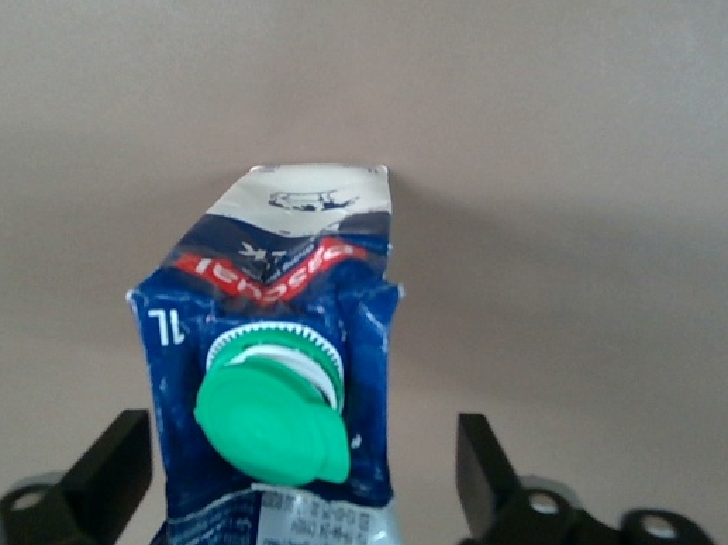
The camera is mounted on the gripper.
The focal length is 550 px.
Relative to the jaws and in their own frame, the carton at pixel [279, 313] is 0.00 metres left, 0.04 metres up and 0.03 metres back.
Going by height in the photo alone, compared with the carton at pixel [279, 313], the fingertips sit lower.
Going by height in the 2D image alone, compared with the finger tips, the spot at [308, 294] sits higher.
